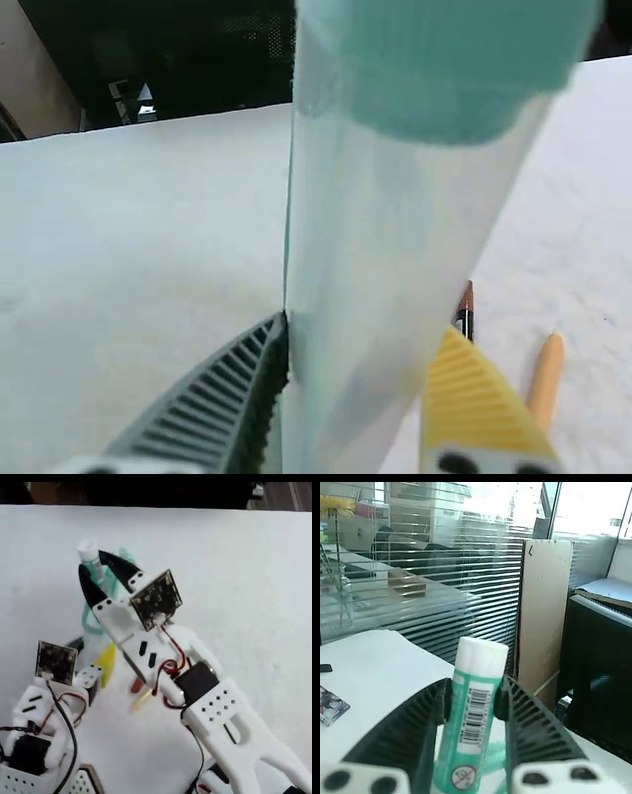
Question: distance from camera to the wooden pencil near 545,367, in m? A rough figure will do.
Answer: 0.24m.

Question: How far back from the lens is pixel 21,211, in m? A rough figure will do.
Answer: 0.36m.

Question: Which is at a greater distance from the camera, pixel 54,378 or pixel 597,270?
Answer: Pixel 597,270.

Question: Which lies at the greater depth: pixel 543,415 or pixel 82,111?
Answer: Pixel 82,111.

Question: What's the distance to pixel 612,188 from the camera position, in m? A rough figure will do.
Answer: 0.35m.

